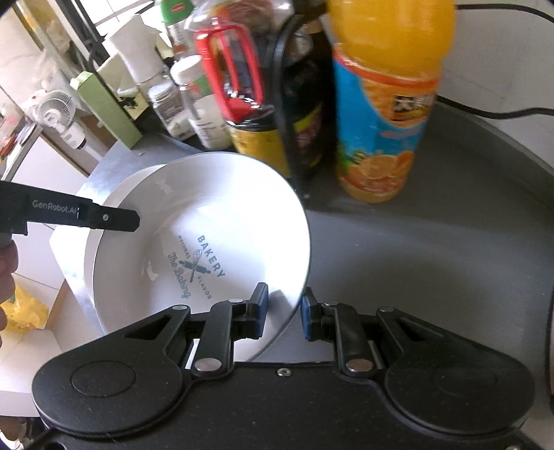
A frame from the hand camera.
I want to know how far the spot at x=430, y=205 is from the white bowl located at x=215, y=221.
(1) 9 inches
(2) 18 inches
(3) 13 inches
1
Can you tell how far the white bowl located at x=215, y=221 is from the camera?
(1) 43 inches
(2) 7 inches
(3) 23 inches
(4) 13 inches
2
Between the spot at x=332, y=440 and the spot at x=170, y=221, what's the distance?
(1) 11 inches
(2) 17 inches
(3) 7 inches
3
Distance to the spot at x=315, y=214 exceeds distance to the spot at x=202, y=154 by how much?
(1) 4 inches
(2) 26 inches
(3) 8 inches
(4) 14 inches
1
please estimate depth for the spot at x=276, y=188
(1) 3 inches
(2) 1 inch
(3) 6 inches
3
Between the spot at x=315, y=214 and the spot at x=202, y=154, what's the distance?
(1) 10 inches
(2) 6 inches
2
